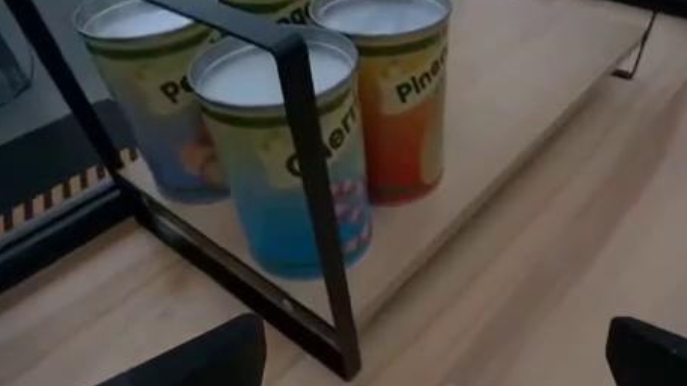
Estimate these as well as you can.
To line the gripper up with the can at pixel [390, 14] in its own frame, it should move 0.6 in left and 3.4 in up.
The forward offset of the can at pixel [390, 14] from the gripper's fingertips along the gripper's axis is 6.3 in.
